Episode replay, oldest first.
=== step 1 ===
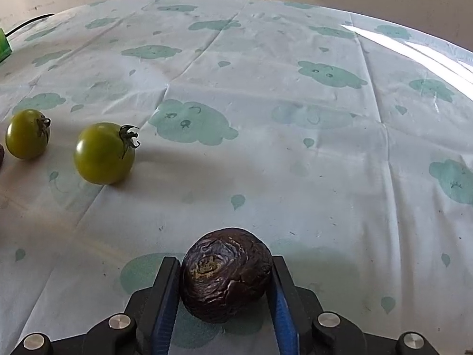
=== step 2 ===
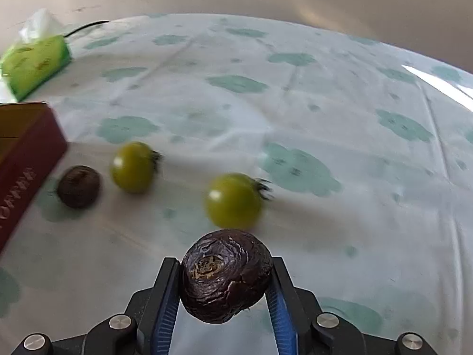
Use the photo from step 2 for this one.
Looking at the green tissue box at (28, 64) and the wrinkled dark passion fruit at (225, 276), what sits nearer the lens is the wrinkled dark passion fruit.
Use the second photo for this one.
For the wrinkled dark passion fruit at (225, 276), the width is 3.8 centimeters.
